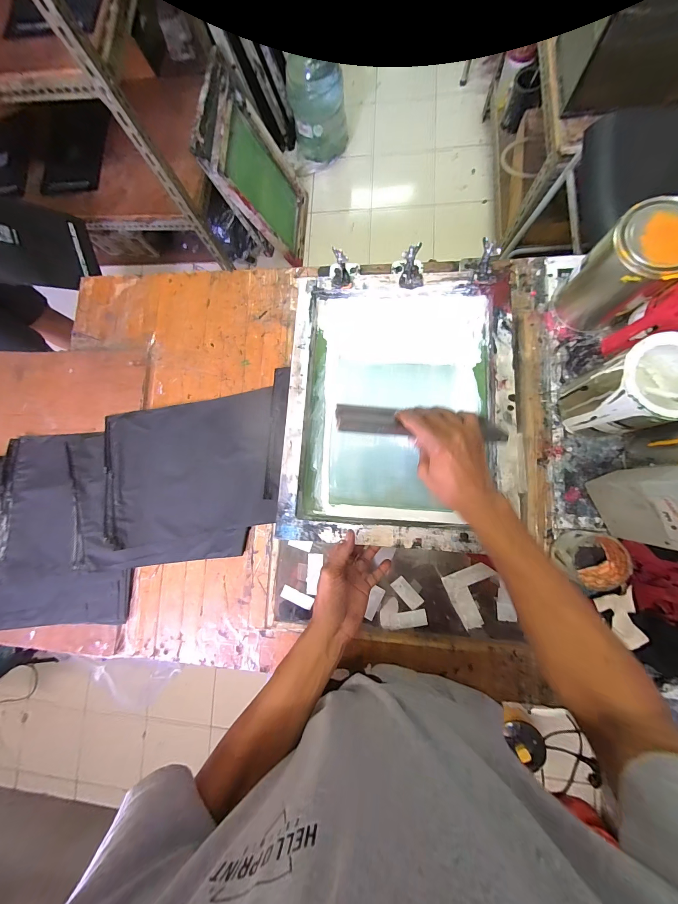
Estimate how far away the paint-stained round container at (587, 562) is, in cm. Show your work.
Edges: (554, 559), (631, 559)
True size ≈ 11.7 cm
Size in the image = 631 − 554 = 77 px
Focal length ≈ 300 px
Depth = focal length × true size ÷ size in the image = 300 × 11.7 ÷ 77 = 45.6 cm
